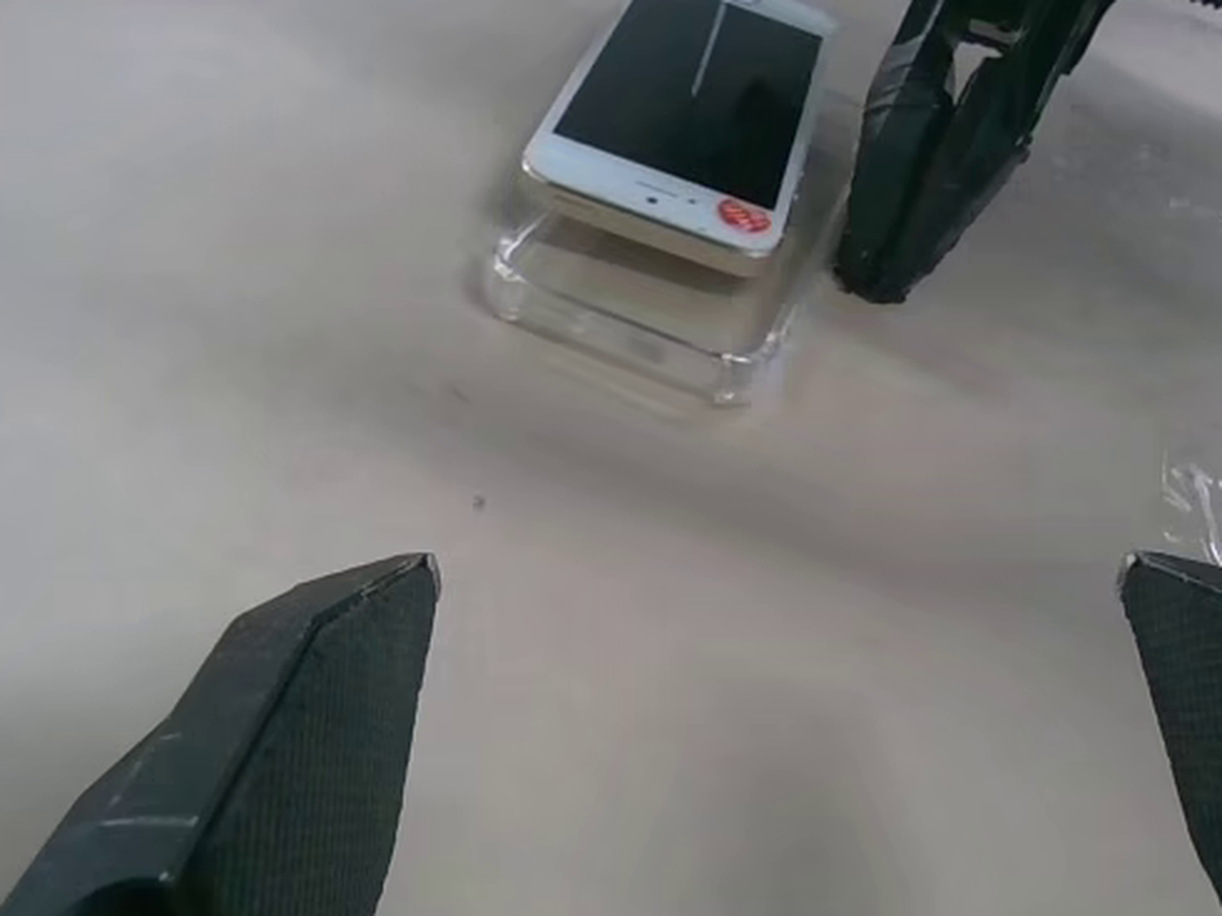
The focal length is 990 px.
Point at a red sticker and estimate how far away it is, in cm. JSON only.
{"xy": [745, 217], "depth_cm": 20.1}
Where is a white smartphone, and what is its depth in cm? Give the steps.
Pixel: (673, 143)
Endpoints: (576, 71), (807, 151)
Size in the image = √((807 − 576)² + (151 − 71)²) = 244 px
Physical size ≈ 5.6 cm
Depth = focal length × physical size / size in the image = 990 × 5.6 / 244 = 22.7 cm
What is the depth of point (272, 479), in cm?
15.1
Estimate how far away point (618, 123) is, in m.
0.213
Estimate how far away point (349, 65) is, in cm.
22.9
